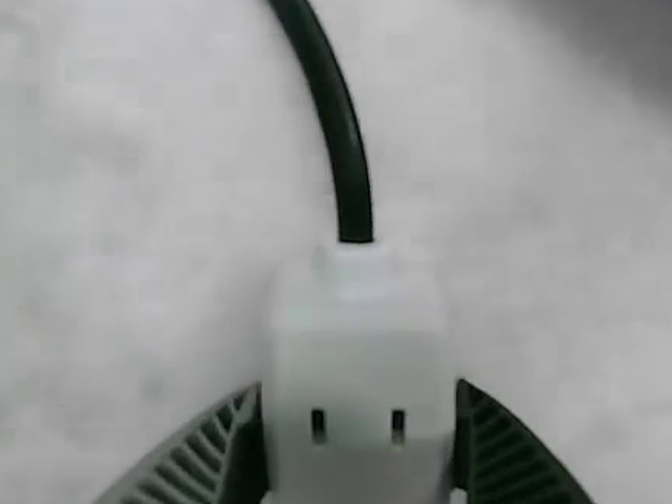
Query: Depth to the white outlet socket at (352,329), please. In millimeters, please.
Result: 102
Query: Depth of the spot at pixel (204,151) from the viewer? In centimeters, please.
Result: 9.5
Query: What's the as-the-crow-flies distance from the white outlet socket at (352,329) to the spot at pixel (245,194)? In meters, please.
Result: 0.025
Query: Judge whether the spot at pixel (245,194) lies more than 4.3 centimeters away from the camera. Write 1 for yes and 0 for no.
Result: 1
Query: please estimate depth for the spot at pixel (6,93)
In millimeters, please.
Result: 90
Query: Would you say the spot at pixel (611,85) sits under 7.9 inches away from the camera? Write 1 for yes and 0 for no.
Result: 1
